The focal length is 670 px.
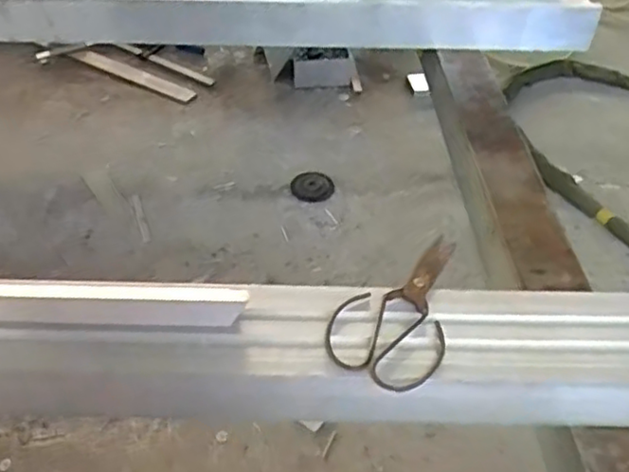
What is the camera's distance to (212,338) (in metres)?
0.59

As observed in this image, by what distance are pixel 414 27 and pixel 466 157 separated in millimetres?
310

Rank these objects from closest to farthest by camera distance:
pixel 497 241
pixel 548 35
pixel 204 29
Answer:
pixel 497 241, pixel 204 29, pixel 548 35

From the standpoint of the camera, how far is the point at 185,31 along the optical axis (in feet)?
3.46

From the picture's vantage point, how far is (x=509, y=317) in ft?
2.06

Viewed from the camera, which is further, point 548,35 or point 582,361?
point 548,35

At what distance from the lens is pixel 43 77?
173.9 cm

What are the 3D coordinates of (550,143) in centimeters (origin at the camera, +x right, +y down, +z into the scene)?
(57.2, -22.4, 164.7)

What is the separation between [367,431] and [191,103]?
1075 millimetres

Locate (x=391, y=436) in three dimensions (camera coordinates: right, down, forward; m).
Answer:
(0.122, 0.316, 1.067)

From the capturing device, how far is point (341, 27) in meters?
1.12

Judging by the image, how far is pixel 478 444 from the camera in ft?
3.44

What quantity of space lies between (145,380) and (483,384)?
0.958ft

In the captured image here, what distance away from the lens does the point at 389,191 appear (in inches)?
63.92

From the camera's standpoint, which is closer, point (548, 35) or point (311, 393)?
point (311, 393)

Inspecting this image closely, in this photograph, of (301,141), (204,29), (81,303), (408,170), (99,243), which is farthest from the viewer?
(301,141)

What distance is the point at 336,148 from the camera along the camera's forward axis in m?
1.77

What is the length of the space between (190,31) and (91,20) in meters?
0.15

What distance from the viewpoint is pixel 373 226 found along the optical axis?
151.0cm

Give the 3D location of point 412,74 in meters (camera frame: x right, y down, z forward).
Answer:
(0.284, -0.468, 1.959)

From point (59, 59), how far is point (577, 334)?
1.49m

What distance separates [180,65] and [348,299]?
4.230 feet

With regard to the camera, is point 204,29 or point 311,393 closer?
point 311,393
